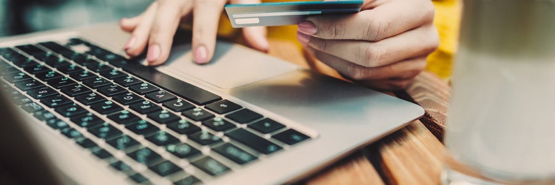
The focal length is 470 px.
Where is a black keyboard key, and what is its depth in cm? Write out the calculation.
Pixel: (172, 84)
Edges: (126, 66), (219, 99)
Size in the image = √((219 − 126)² + (99 − 66)²) = 99 px
Physical size ≈ 7.5 cm
Distance = focal length × physical size / size in the image = 470 × 7.5 / 99 = 35.6 cm
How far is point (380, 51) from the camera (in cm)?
38.7
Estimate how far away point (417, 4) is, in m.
0.403
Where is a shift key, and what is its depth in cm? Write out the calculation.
Pixel: (253, 141)
Edges: (227, 132), (279, 150)
Size in the image = √((279 − 227)² + (150 − 132)²) = 55 px
Physical size ≈ 3.1 cm
Distance = focal length × physical size / size in the image = 470 × 3.1 / 55 = 26.5 cm
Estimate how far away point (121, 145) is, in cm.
25.9
